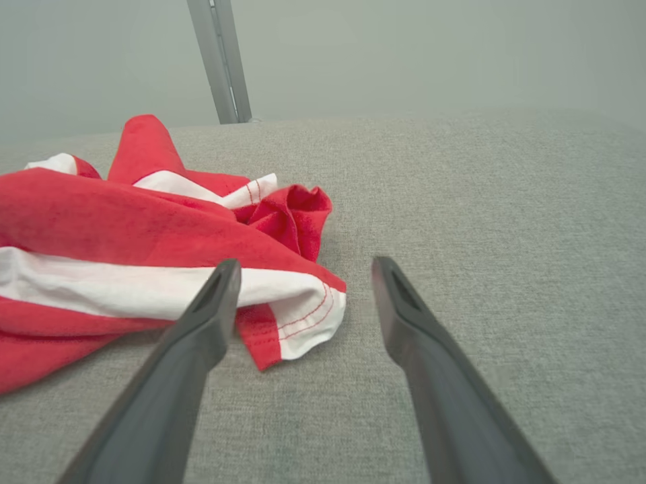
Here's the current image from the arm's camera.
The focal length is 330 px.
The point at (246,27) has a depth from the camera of 593 millimeters.
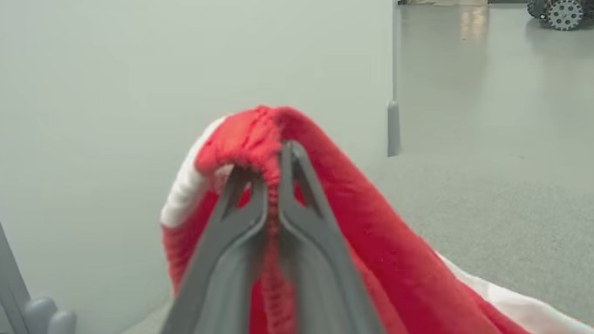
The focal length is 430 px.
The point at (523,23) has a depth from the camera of 3286 millimeters.
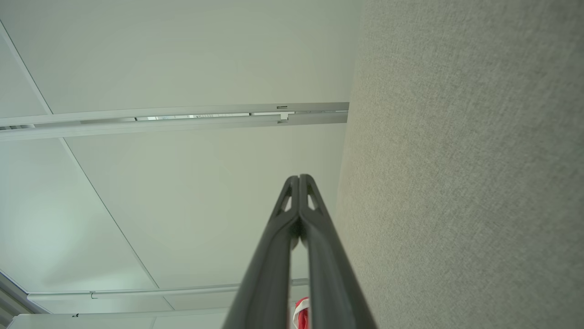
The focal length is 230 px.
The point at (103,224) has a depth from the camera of 891 millimeters.
